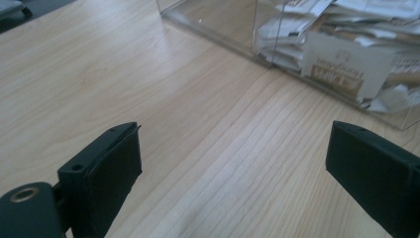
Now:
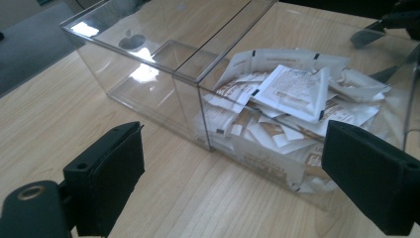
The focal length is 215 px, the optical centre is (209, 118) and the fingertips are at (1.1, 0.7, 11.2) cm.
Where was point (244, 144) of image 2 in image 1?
[321, 43]
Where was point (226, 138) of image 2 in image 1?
[296, 46]
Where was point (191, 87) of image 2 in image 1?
out of view
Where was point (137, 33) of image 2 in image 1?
out of view
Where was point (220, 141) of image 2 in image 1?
[287, 51]
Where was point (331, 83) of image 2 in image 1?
out of view
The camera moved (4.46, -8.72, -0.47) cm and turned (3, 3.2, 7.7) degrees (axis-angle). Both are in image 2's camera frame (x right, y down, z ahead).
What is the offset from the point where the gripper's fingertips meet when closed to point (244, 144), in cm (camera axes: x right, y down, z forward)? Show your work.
Match in image 1: (321, 43)
Lens distortion: small
With the camera's turn undone = (321, 43) rotated by (-3, -3.2, -7.7) degrees = (295, 44)
Parallax in y = 44 - 144 = -100 px
Pixels from centre = 44 - 118 = -74 px
Depth = (focal length * move down - pixels from centre * move ahead) / parallax = (215 * (-8.72) - (-74) * (-0.47)) / (-100) = (-1874.8 - 34.78) / (-100) = -1909.58 / (-100) = 19.1 cm
Right of the camera = (x - centre x) * depth / focal length = (244 - 209) * 19.1 / 215 = 3.1 cm
Down from the camera = (y - centre y) * depth / focal length = (144 - 118) * 19.1 / 215 = 2.3 cm
Offset = (right, down, depth) - fingertips = (3.1, 2.3, 19.1) - (1.1, 0.7, 11.2) = (2.0, 1.6, 7.9) cm
Would the fingertips close on that exact spot? no
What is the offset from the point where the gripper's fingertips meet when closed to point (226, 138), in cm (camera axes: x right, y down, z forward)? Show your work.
Match in image 1: (296, 46)
Lens distortion: small
With the camera's turn undone = (296, 46) rotated by (-3, -3.2, -7.7) degrees = (272, 50)
Parallax in y = 50 - 138 = -88 px
Pixels from centre = 50 - 118 = -68 px
Depth = (focal length * move down - pixels from centre * move ahead) / parallax = (215 * (-8.72) - (-68) * (-0.47)) / (-88) = (-1874.8 - 31.96) / (-88) = -1906.76 / (-88) = 21.7 cm
Right of the camera = (x - centre x) * depth / focal length = (226 - 209) * 21.7 / 215 = 1.7 cm
Down from the camera = (y - centre y) * depth / focal length = (138 - 118) * 21.7 / 215 = 2.0 cm
Offset = (right, down, depth) - fingertips = (1.7, 2.0, 21.7) - (1.1, 0.7, 11.2) = (0.6, 1.3, 10.5) cm
Would the fingertips close on that exact spot? no
